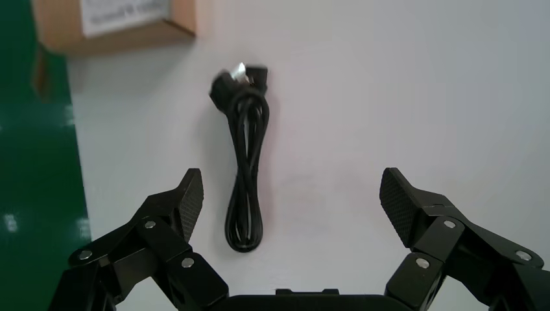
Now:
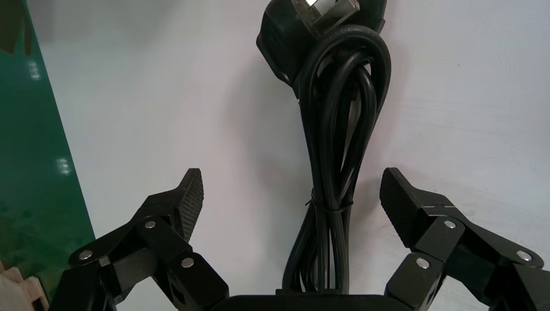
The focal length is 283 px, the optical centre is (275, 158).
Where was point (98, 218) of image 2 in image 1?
[102, 218]
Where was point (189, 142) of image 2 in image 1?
[171, 153]
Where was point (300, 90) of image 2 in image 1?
[229, 116]
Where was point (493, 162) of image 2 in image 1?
[323, 146]
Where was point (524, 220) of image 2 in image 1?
[342, 174]
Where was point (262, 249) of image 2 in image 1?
[218, 218]
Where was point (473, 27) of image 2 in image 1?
[302, 86]
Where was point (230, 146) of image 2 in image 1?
[196, 153]
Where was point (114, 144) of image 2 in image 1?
[120, 160]
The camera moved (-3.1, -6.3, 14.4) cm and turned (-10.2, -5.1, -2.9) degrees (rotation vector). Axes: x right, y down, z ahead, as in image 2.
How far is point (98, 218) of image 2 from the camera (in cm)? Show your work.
In image 1: (102, 218)
Lens distortion: small
Without the rotation = (102, 218) rotated by (10.2, 5.1, 2.9) degrees = (136, 158)
Parallax in y = 158 - 218 = -60 px
Pixels from centre = 158 - 158 = 0 px
Depth = (focal length * move down - pixels from centre * move ahead) / parallax = (283 * (-6.3) - 0 * 14.4) / (-60) = (-1782.9 - 0) / (-60) = -1782.9 / (-60) = 29.7 cm
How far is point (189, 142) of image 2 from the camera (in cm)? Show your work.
In image 1: (171, 153)
Lens distortion: small
Without the rotation = (171, 153) rotated by (10.2, 5.1, 2.9) degrees = (199, 98)
Parallax in y = 98 - 142 = -44 px
Pixels from centre = 98 - 158 = -60 px
Depth = (focal length * move down - pixels from centre * move ahead) / parallax = (283 * (-6.3) - (-60) * 14.4) / (-44) = (-1782.9 - (-864)) / (-44) = -918.9 / (-44) = 20.9 cm
